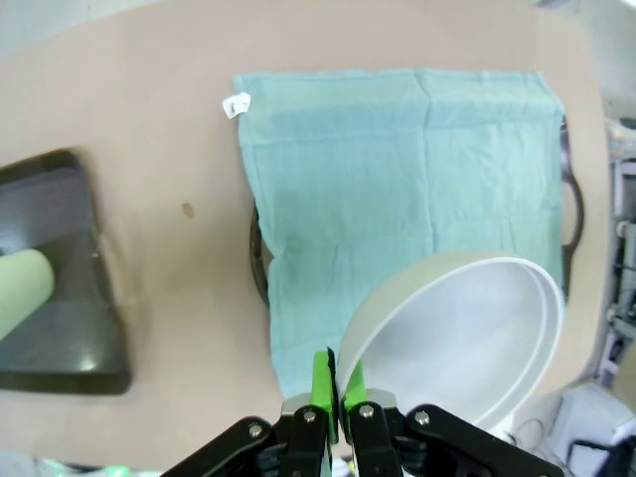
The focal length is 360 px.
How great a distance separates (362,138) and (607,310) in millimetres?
2100

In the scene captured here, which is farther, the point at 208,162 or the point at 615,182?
the point at 615,182

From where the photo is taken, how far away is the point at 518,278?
0.151 meters

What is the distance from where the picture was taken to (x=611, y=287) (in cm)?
154.3

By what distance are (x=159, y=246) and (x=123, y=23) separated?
0.849 feet

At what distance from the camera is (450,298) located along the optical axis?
164 mm

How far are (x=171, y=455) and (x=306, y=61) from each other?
20.72 inches

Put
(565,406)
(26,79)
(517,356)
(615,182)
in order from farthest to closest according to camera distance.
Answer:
1. (565,406)
2. (615,182)
3. (26,79)
4. (517,356)

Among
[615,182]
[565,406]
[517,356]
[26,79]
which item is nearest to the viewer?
[517,356]

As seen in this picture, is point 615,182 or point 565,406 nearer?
point 615,182

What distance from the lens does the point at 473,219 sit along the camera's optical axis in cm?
38.8

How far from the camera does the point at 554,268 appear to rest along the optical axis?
1.361ft

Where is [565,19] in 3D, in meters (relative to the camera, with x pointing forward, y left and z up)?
(0.363, -0.367, 0.332)

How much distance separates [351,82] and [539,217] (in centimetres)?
28.7

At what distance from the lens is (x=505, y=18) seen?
0.356 m

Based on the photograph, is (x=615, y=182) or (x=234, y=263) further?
(x=615, y=182)

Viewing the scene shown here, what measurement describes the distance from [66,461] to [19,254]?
0.360 m

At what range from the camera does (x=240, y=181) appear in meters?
0.360

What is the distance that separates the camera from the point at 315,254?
1.228ft

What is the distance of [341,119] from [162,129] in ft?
0.604

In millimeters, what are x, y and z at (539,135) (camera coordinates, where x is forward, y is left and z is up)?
(378, -277, 135)

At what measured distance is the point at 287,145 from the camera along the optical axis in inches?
13.35

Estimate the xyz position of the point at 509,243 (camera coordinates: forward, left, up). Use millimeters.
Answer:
(402, -236, 0)
